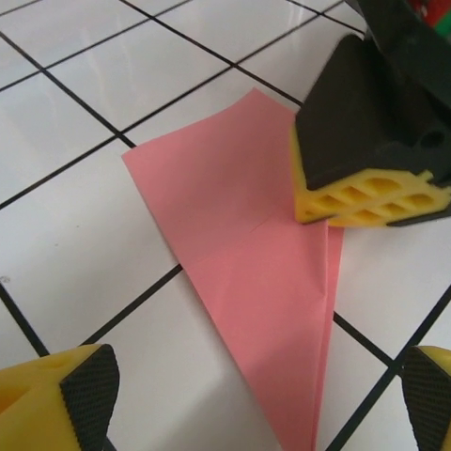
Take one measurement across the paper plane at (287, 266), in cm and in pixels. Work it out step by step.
Real size: about 7.5 cm
Opposite edges: (206, 308), (342, 238)
Size in pixels = sqrt((342 - 206)^2 + (308 - 238)^2) = 153 px
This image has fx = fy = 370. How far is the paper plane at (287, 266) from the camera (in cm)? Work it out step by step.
Depth = focal length * real size / size in pixels = 370 * 7.5 / 153 = 18.1 cm
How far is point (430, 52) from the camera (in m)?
0.072
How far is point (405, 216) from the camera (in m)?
0.138
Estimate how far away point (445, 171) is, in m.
0.107
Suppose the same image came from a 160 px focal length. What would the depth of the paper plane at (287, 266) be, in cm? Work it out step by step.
Depth = focal length * real size / size in pixels = 160 * 7.5 / 153 = 7.8 cm
